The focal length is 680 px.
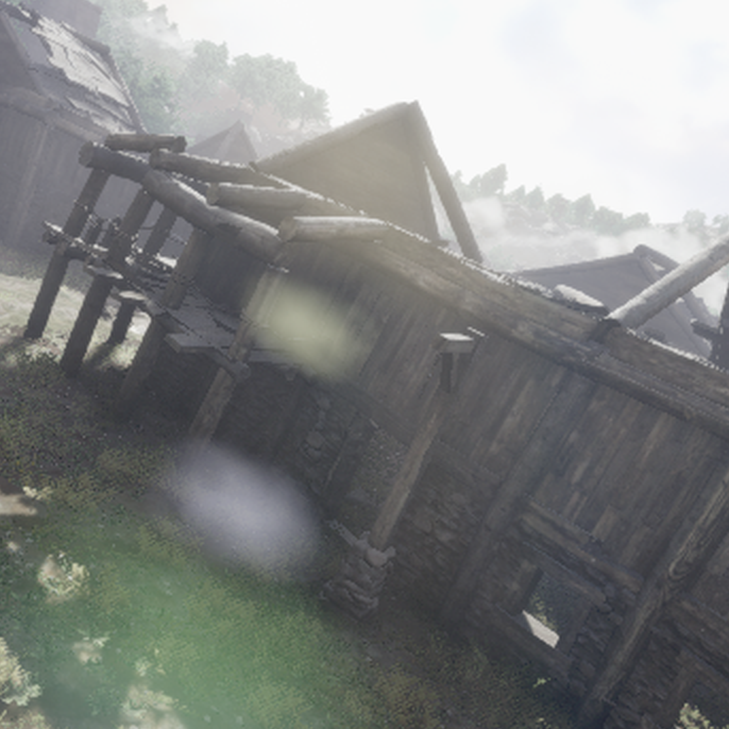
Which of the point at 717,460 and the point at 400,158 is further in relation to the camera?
the point at 400,158

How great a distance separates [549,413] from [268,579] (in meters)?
5.11

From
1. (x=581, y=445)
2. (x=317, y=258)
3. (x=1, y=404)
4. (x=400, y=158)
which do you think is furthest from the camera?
(x=400, y=158)

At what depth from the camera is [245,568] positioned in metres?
10.5

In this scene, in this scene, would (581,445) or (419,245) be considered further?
(419,245)

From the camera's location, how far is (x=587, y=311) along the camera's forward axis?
13.3 metres

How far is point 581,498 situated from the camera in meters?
10.8

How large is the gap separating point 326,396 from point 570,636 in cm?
608

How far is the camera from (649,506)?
1028 cm

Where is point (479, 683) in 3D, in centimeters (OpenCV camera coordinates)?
(165, 472, 1007)

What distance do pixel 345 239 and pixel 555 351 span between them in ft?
14.0

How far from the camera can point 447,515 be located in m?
11.9

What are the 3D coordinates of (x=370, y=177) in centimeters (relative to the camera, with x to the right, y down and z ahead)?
(6, -520, 1964)

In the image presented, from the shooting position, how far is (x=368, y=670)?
30.7ft

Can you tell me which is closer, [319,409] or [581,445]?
[581,445]

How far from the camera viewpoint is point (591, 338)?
1122 cm

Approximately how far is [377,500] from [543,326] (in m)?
6.35

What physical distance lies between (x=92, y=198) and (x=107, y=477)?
7682mm

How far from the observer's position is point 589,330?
11.1 metres

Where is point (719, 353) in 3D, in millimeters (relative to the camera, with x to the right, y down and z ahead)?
(8200, -184, 17310)

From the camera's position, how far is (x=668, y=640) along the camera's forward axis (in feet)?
32.5

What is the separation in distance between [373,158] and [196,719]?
15.6 m

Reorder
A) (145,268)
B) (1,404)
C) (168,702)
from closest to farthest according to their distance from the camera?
(168,702), (1,404), (145,268)
